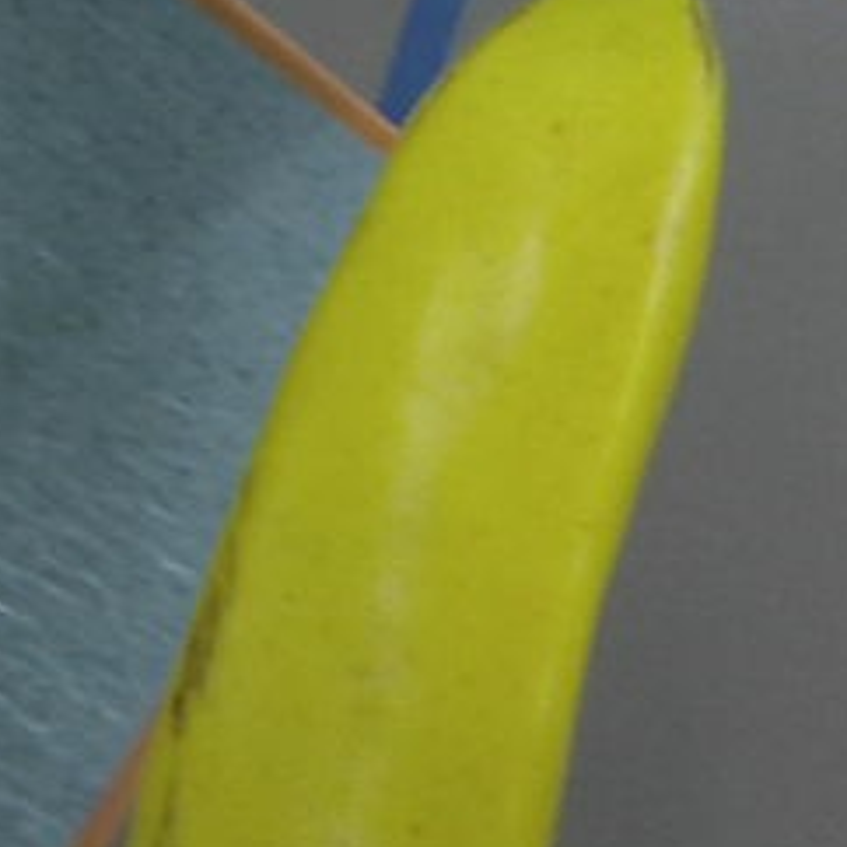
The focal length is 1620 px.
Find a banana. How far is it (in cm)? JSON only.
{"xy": [348, 799], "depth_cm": 13.7}
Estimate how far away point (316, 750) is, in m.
0.139
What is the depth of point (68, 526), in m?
0.220
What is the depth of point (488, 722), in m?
0.139
